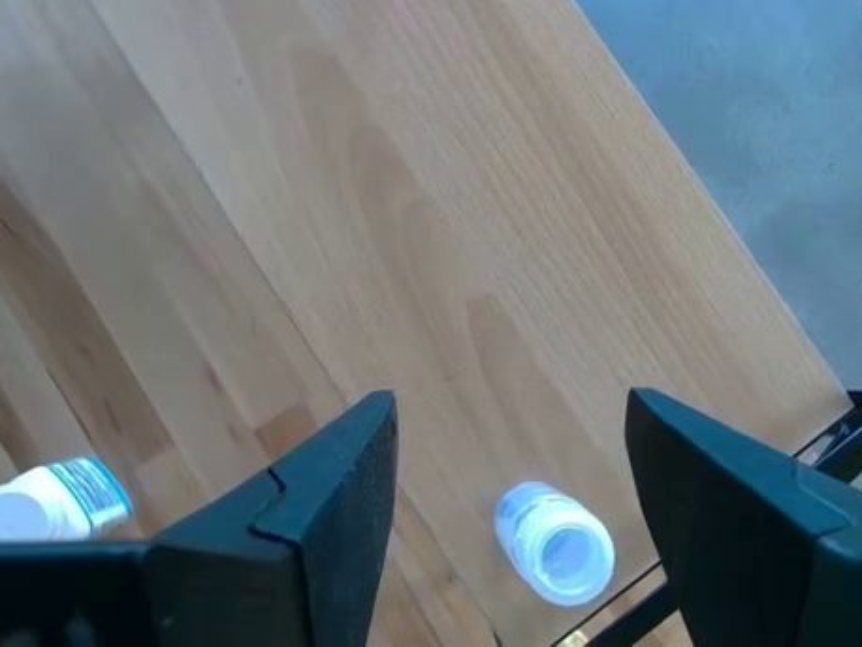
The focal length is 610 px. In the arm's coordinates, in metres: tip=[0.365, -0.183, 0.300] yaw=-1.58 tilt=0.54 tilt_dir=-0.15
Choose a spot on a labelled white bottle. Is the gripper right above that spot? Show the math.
Labelled white bottle: at (64, 503)
Spot straight below the gripper: (456, 418)
Gap right in the picture ≈ -0.200 m
Gap up in the picture ≈ -0.044 m
Picture right, in the arm's axes = (cos(yaw), sin(yaw)) = (cos(-1.58), sin(-1.58)) = (-0.009, -1.000)
Picture up, in the arm's axes = (-sin(yaw), cos(yaw)) = (1.000, -0.009)
Move = gap right * picture right + gap up * picture up = -0.200 * (-0.009, -1.000) + (-0.044) * (1.000, -0.009) = (-0.042, 0.200) m
Target = tip + move = (0.365, -0.183) + (-0.042, 0.200) = (0.323, 0.017) m
Distance to move = sqrt((-0.042)^2 + 0.200^2) = 0.204 m
Lined up (within 0.02 m)? 0.204 >= 0.02, so no
